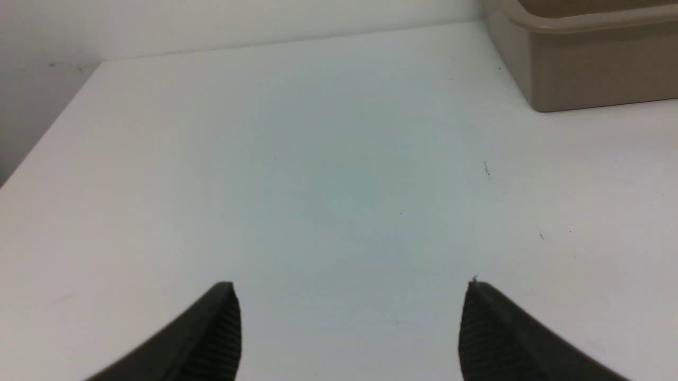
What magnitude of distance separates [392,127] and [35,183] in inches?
12.13

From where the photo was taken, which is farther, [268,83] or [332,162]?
[268,83]

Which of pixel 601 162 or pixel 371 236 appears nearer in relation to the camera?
pixel 371 236

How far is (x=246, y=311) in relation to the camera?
28.8 cm

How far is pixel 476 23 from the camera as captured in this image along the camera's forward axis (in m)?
0.55

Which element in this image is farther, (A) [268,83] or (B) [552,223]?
(A) [268,83]

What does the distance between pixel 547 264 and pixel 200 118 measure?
1.085 feet

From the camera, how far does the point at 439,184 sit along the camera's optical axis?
352mm

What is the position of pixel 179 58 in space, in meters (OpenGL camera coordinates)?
(-0.189, 0.162, -0.564)

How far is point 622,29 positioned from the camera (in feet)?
1.08

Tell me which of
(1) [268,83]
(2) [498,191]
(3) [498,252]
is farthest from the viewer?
(1) [268,83]

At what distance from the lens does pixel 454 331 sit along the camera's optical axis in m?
0.26

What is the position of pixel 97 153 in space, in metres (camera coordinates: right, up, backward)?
(-0.220, 0.039, -0.433)

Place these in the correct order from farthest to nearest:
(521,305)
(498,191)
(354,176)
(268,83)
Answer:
(268,83) > (354,176) > (498,191) > (521,305)

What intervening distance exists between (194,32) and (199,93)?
108 millimetres

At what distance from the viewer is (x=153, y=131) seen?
45.1 cm

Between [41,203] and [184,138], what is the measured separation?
0.409ft

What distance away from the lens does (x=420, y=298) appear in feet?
0.92

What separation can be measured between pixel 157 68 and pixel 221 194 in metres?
0.26

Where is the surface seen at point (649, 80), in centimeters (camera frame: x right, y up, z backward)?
(23.8, 9.0, -37.1)

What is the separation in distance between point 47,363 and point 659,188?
0.40 metres

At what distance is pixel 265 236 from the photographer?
33.3cm

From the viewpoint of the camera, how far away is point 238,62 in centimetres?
53.9
